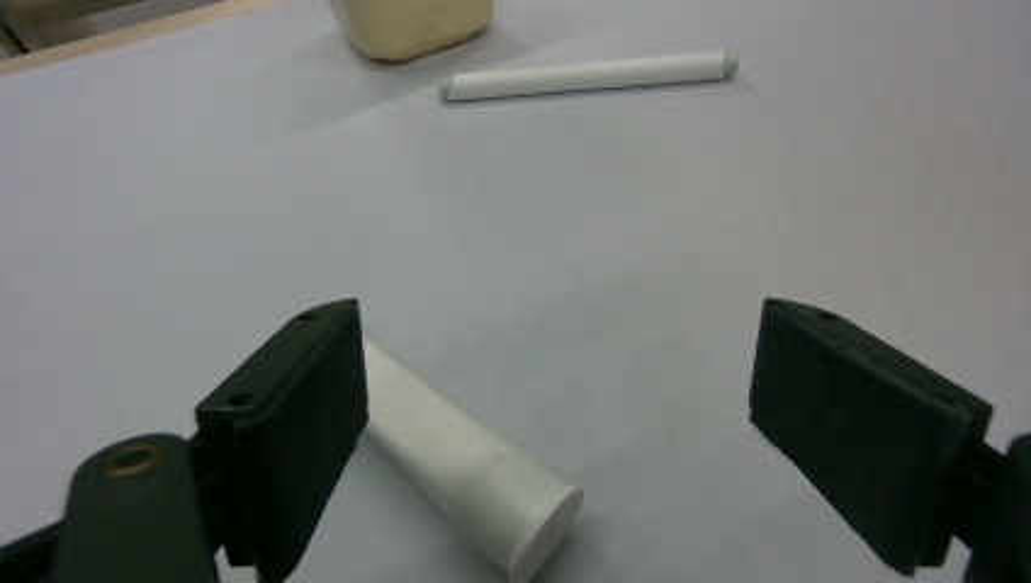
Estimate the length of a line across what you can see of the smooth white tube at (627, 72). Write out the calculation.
Physical size ≈ 14.9 cm
Edge pixels: (440, 88), (738, 64)
Apparent size = √((738 - 440)² + (88 - 64)²) = 299 px
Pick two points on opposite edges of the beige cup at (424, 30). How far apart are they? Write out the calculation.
Physical size ≈ 7.4 cm
Edge pixels: (346, 30), (480, 30)
Apparent size = 480 - 346 = 134 px
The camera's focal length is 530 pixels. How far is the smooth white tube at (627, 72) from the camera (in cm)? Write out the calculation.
Depth = focal length · physical size / apparent size = 530 · 14.9 / 299 = 26.4 cm
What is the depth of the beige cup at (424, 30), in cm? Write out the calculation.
Depth = focal length · physical size / apparent size = 530 · 7.4 / 134 = 29.3 cm
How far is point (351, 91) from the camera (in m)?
0.287
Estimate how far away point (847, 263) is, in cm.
18.5
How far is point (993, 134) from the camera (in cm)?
22.1
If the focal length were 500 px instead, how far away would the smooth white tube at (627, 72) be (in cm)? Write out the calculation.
Depth = focal length · physical size / apparent size = 500 · 14.9 / 299 = 24.9 cm
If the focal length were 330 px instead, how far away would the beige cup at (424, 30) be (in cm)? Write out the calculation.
Depth = focal length · physical size / apparent size = 330 · 7.4 / 134 = 18.2 cm
